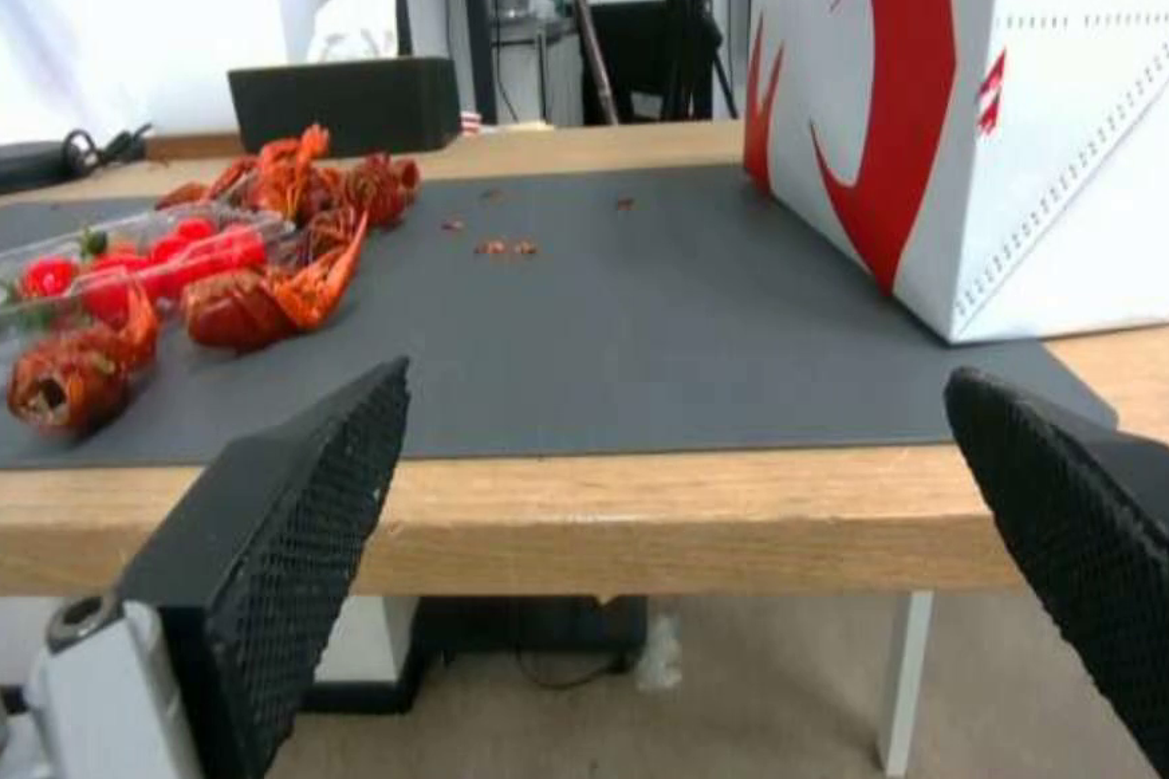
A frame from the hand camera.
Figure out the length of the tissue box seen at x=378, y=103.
approximately 246 millimeters
